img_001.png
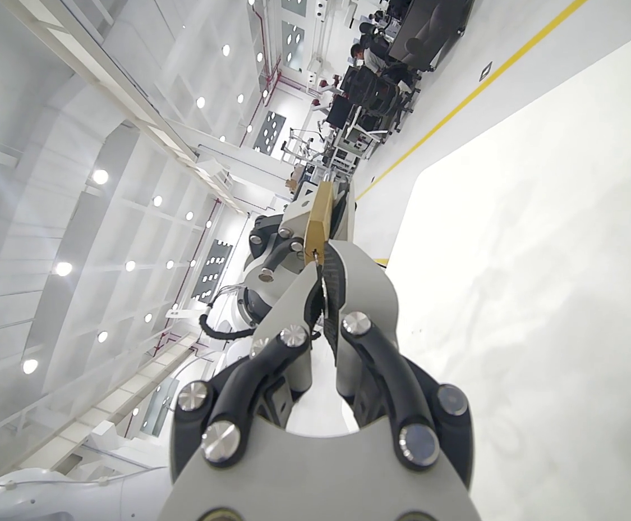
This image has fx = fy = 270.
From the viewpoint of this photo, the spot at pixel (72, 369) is 13.8 feet away.
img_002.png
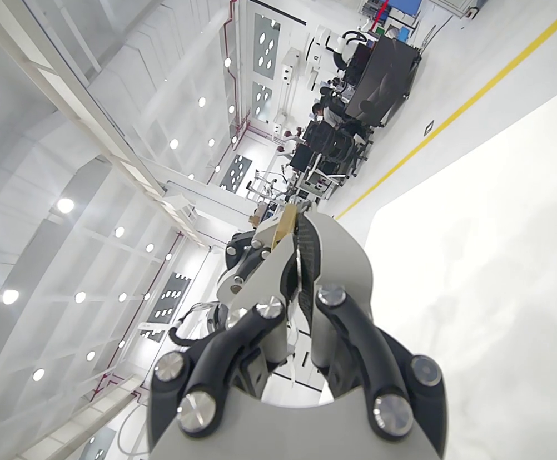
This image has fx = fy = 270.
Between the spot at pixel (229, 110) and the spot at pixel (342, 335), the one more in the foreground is the spot at pixel (342, 335).
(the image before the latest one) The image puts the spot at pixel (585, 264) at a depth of 0.7 feet.
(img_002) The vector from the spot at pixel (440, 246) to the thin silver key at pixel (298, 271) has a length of 1.2 feet.
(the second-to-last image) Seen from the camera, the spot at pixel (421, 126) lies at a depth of 10.0 feet.
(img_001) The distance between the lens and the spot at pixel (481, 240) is 1.2 feet.
